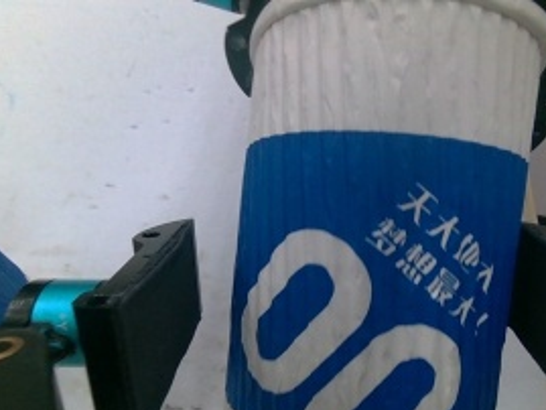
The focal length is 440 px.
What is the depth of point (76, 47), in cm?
29.1
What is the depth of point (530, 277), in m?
0.09
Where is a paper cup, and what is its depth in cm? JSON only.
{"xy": [394, 84], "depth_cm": 7.2}
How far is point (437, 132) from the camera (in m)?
0.07
